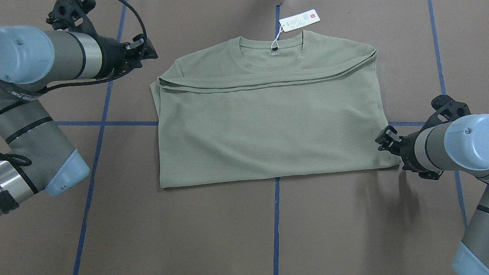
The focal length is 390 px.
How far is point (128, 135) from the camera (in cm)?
88.6
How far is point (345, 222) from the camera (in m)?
0.819
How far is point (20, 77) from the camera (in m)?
0.523
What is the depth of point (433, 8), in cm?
102.6
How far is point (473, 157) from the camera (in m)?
0.516
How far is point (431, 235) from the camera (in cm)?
80.9
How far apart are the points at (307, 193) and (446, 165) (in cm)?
32.1
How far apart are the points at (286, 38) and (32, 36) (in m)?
0.596
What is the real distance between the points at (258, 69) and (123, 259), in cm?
52.4
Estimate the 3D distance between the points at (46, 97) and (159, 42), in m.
0.296
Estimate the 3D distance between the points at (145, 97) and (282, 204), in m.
0.420
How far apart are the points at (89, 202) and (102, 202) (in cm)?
2.7
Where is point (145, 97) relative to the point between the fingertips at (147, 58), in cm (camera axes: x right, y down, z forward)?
-3.8, 6.5, 9.6
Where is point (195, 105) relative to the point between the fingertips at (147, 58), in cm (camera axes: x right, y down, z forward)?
9.0, 8.9, 6.2
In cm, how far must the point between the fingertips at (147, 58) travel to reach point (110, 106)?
16.5
